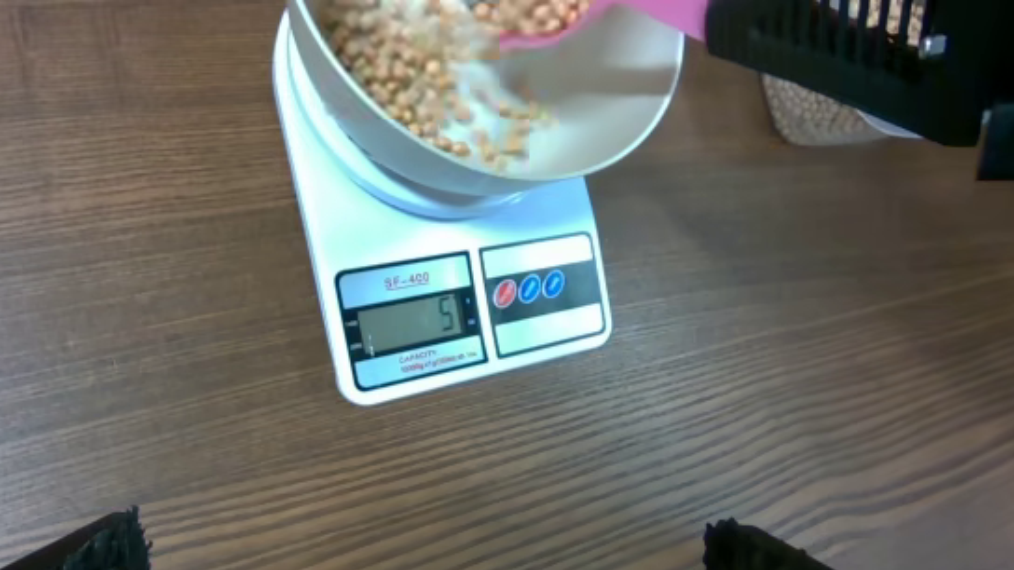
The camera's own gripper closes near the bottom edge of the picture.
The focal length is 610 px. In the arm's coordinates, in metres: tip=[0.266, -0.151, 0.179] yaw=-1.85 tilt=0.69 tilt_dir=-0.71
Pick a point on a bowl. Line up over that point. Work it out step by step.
Bowl: at (602, 77)
Where the gripper would land: (297, 475)
Offset right in the picture ≈ 0.125 m
Offset up in the picture ≈ 0.186 m
Picture right, in the arm's axes = (cos(yaw), sin(yaw)) = (cos(-1.85), sin(-1.85)) = (-0.276, -0.961)
Picture up, in the arm's axes = (-sin(yaw), cos(yaw)) = (0.961, -0.276)
Move = offset right · picture right + offset up · picture up = 0.125 · (-0.276, -0.961) + 0.186 · (0.961, -0.276) = (0.144, -0.171) m
New position = tip + move = (0.266, -0.151) + (0.144, -0.171) = (0.410, -0.322) m
Distance to move = √(0.144² + (-0.171)²) = 0.224 m
Lined up before moving (within 0.02 m)? 0.224 ≥ 0.02, so no
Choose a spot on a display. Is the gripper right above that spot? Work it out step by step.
Display: at (412, 323)
Where the gripper would land: (297, 475)
Offset right in the picture ≈ 0.048 m
Offset up in the picture ≈ 0.070 m
Picture right, in the arm's axes = (cos(yaw), sin(yaw)) = (cos(-1.85), sin(-1.85)) = (-0.276, -0.961)
Picture up, in the arm's axes = (-sin(yaw), cos(yaw)) = (0.961, -0.276)
Move = offset right · picture right + offset up · picture up = 0.048 · (-0.276, -0.961) + 0.070 · (0.961, -0.276) = (0.054, -0.065) m
New position = tip + move = (0.266, -0.151) + (0.054, -0.065) = (0.320, -0.216) m
Distance to move = √(0.054² + (-0.065)²) = 0.085 m
Lined up (within 0.02 m)? 0.085 ≥ 0.02, so no
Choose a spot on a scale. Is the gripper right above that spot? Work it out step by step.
Scale: at (463, 276)
Where the gripper would land: (297, 475)
Offset right in the picture ≈ 0.072 m
Offset up in the picture ≈ 0.094 m
Picture right, in the arm's axes = (cos(yaw), sin(yaw)) = (cos(-1.85), sin(-1.85)) = (-0.276, -0.961)
Picture up, in the arm's axes = (-sin(yaw), cos(yaw)) = (0.961, -0.276)
Move = offset right · picture right + offset up · picture up = 0.072 · (-0.276, -0.961) + 0.094 · (0.961, -0.276) = (0.070, -0.095) m
New position = tip + move = (0.266, -0.151) + (0.070, -0.095) = (0.336, -0.246) m
Distance to move = √(0.070² + (-0.095)²) = 0.118 m
Lined up (within 0.02 m)? 0.118 ≥ 0.02, so no
